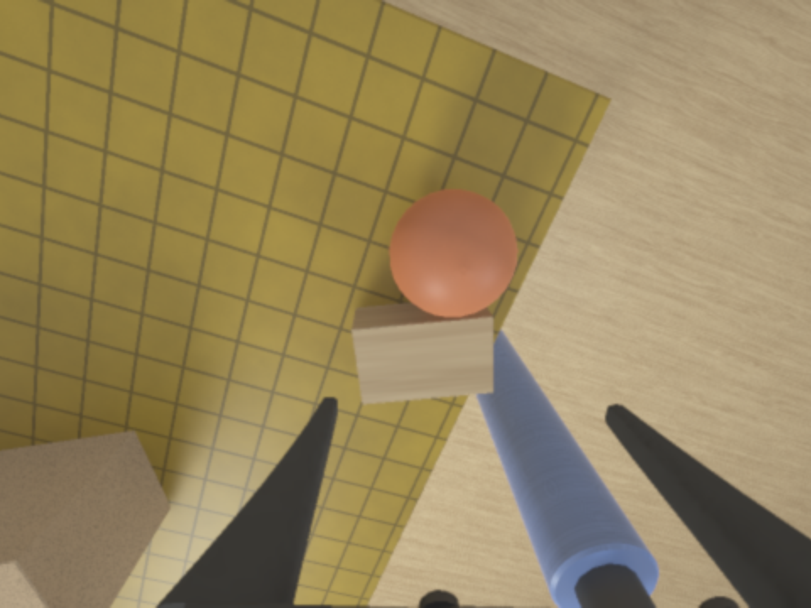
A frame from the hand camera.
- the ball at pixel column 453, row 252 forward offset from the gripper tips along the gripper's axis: 7.8 centimetres
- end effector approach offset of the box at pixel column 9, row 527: 6.5 centimetres
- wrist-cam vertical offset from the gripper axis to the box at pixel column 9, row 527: Down by 11.9 centimetres
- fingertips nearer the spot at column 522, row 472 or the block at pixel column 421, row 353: The block at pixel column 421, row 353
